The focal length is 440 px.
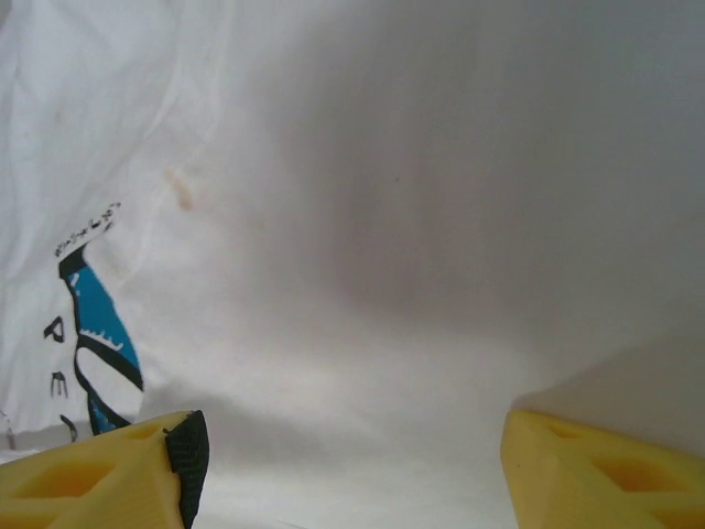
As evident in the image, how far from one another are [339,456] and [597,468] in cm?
7.7

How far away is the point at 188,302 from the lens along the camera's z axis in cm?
16.4

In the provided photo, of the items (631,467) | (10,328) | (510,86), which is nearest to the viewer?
(631,467)

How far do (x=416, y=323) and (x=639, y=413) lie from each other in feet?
0.161

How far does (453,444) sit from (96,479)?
76 millimetres

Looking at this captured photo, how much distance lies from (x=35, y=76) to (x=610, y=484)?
0.968 feet

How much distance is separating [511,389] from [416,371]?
0.023m

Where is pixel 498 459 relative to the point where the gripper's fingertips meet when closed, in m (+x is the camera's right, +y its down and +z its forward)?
(0.033, 0.008, 0.006)

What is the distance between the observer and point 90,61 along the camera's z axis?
193mm

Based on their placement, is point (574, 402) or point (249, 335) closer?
point (574, 402)

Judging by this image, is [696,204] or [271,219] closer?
[696,204]

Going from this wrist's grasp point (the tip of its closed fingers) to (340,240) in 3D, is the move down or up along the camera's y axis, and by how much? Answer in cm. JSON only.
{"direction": "up", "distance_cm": 4.3}

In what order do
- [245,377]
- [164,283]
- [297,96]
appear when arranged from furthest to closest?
[164,283]
[245,377]
[297,96]

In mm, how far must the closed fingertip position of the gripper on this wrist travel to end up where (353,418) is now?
30

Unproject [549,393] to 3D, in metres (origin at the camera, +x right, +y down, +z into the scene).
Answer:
(0.042, 0.027, 0.092)

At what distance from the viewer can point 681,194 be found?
7.6cm

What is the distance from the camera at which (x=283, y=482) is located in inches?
5.54

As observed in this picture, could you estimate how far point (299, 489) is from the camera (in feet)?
0.449

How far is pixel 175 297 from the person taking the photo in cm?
16.8

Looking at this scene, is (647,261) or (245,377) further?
(245,377)

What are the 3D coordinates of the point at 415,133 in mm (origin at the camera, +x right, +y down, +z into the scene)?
(15, -33, 105)

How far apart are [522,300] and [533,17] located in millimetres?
59

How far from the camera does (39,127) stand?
23.0 cm

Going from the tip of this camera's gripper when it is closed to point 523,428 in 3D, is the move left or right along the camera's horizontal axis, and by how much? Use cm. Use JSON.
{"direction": "right", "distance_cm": 3.2}

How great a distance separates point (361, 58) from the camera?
0.112 meters

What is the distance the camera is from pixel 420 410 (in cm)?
11.0

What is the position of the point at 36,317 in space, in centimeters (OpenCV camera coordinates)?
(-18.6, 2.9, 25.2)
